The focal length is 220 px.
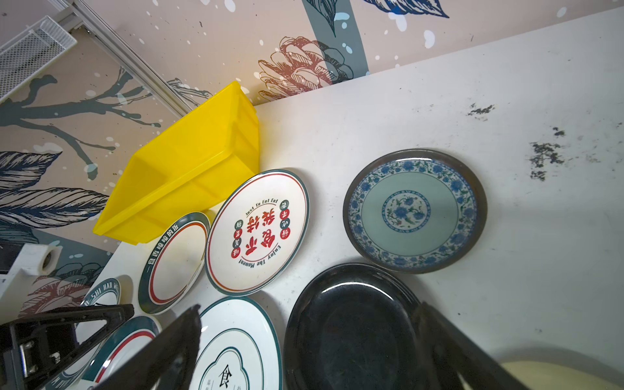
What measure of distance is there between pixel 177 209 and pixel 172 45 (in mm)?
419

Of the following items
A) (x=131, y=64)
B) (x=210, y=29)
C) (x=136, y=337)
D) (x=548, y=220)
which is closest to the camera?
(x=548, y=220)

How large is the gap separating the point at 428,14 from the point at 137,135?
0.797m

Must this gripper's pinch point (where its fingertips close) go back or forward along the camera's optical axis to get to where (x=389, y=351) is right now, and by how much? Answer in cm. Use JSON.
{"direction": "forward", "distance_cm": 10.7}

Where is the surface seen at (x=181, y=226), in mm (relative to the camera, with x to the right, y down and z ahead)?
(-278, 68, 468)

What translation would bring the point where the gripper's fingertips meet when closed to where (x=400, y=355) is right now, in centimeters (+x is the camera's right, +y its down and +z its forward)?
(8.1, 8.6, 10.1)

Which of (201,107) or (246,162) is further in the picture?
(201,107)

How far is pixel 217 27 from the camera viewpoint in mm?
497

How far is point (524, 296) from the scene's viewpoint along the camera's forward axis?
184 mm

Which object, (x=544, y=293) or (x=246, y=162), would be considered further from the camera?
(x=246, y=162)

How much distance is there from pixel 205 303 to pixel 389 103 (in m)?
0.432

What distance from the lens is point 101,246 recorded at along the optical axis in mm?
607

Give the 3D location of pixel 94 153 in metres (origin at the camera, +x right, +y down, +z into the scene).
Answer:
(-0.587, -0.099, 0.592)

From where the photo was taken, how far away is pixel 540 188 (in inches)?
8.53

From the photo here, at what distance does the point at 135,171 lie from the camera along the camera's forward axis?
577mm

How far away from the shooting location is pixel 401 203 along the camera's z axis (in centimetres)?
27.2

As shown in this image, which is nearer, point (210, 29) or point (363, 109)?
point (363, 109)

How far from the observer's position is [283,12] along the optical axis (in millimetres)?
429

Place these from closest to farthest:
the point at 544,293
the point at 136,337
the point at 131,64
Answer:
the point at 544,293, the point at 136,337, the point at 131,64

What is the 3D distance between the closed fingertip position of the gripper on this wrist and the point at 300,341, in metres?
0.172

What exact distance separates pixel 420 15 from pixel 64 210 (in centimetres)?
88.1

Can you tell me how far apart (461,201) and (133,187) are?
2.267 ft

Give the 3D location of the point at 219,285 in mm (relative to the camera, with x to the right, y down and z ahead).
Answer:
(-134, 128, 321)

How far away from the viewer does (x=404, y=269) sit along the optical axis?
8.86 inches

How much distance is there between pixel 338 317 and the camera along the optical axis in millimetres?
237

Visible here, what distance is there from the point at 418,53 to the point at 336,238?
35.8 cm

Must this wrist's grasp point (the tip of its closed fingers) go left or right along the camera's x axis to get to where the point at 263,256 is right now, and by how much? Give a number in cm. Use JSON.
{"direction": "left", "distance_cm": 7.4}
